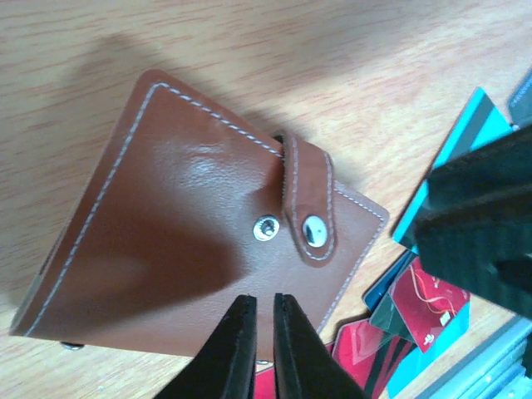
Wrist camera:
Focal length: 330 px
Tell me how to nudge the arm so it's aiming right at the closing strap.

13 millimetres to the right, 32 millimetres up

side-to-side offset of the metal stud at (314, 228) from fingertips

15 millimetres to the right

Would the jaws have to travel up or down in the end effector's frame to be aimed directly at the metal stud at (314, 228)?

Up

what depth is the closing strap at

About 100 millimetres

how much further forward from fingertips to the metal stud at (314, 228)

About 13 millimetres

